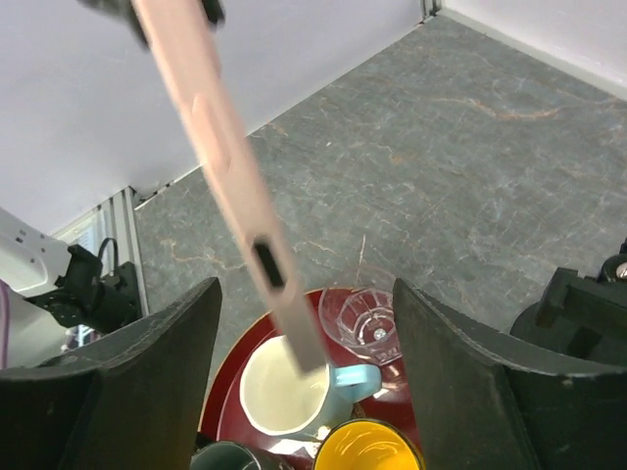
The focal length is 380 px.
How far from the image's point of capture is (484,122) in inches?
21.41

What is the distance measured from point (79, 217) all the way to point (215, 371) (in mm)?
512

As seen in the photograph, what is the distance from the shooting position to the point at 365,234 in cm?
51.5

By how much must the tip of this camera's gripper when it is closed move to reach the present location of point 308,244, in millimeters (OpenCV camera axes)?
(-3, -9, 392)

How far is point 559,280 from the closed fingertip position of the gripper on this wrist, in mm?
157

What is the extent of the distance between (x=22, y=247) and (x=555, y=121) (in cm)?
68.0

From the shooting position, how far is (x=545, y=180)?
0.461 meters

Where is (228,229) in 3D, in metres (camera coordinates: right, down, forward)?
(-0.133, -0.010, 0.615)

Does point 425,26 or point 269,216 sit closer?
point 269,216

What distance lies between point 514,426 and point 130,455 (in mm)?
72

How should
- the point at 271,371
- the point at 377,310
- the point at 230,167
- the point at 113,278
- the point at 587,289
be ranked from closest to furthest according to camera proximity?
the point at 230,167, the point at 587,289, the point at 271,371, the point at 377,310, the point at 113,278

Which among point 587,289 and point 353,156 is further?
point 353,156

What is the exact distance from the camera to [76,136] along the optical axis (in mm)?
686

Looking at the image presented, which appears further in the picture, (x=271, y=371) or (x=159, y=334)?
(x=271, y=371)

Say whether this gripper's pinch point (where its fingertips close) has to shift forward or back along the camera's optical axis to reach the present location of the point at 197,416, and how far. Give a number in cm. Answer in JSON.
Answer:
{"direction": "back", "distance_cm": 3.0}

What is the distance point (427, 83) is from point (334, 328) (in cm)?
44.9

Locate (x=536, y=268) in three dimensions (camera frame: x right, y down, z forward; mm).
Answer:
(242, 36, 410)

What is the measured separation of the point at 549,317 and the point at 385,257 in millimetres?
270

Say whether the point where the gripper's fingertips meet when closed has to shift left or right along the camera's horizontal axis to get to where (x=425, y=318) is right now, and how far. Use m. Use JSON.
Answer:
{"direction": "right", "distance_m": 0.034}

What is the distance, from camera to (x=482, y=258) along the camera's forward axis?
0.438 meters

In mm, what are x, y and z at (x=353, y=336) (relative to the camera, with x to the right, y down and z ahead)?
(45, 109, 417)

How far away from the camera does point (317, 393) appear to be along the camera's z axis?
31.2 centimetres

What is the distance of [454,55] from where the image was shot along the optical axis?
2.123 feet

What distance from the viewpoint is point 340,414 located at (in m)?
0.339

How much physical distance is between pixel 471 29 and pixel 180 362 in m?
0.757

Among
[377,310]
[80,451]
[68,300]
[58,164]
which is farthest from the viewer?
[58,164]

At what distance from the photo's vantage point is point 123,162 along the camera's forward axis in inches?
29.66
